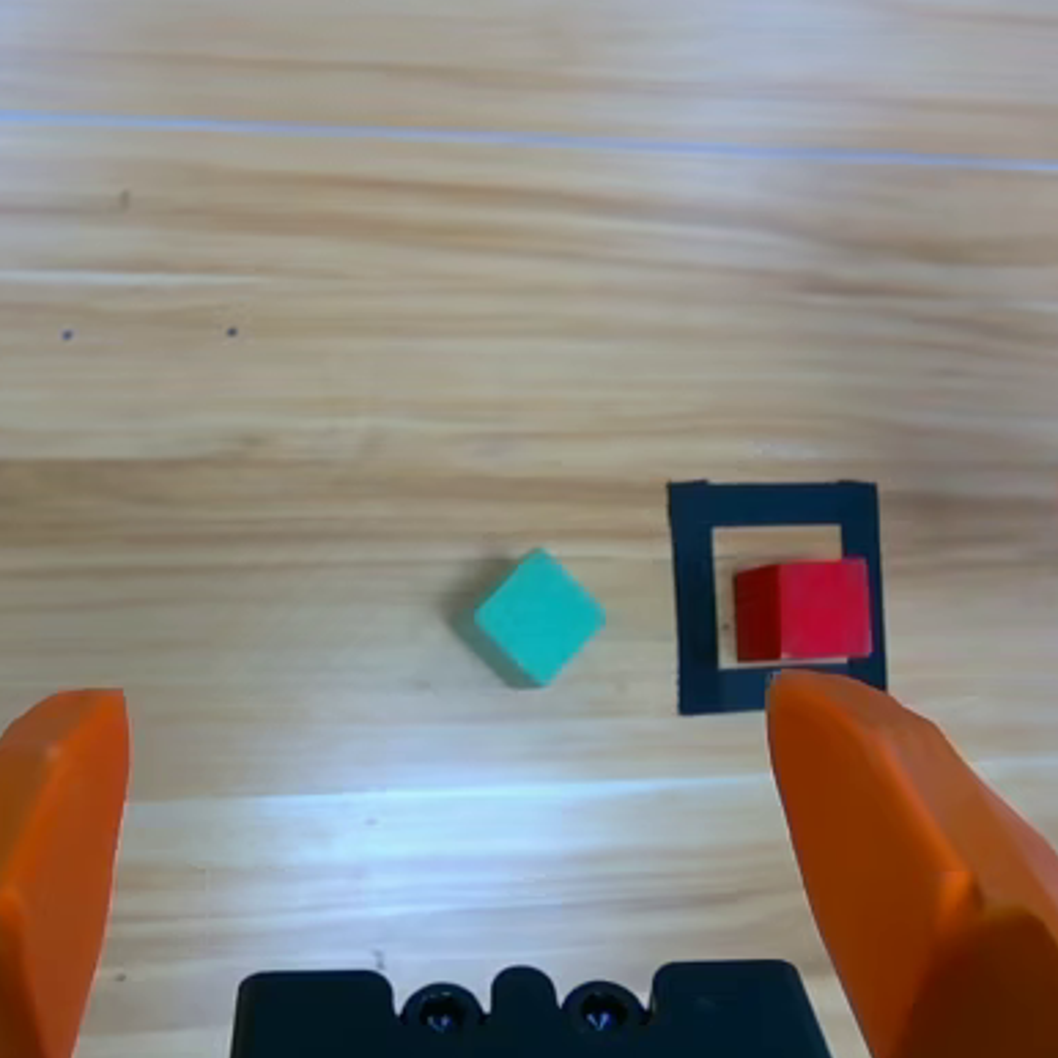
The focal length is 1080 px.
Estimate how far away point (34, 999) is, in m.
0.10
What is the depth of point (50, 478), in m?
0.43
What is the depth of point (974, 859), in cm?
9.7
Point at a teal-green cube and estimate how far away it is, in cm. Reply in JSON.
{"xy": [535, 623], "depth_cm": 42.1}
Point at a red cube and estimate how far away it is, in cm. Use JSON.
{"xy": [798, 609], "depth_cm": 43.9}
